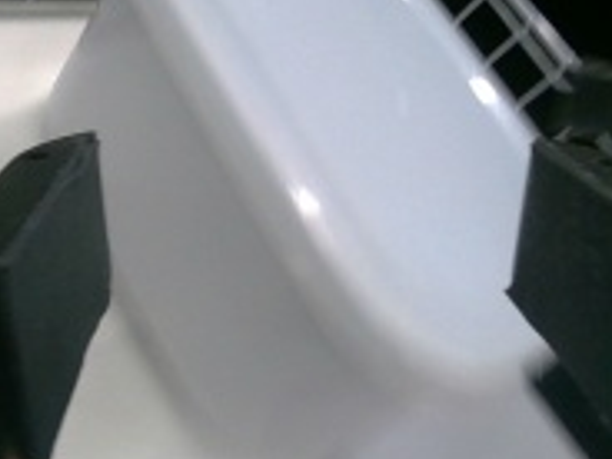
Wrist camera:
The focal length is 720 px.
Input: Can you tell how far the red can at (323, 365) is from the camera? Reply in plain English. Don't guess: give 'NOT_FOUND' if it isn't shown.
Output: NOT_FOUND
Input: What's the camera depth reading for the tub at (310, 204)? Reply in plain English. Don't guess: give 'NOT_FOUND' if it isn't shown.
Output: 11.5in, roughly.
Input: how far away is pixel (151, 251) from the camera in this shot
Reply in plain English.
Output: Looks like 14.5in.
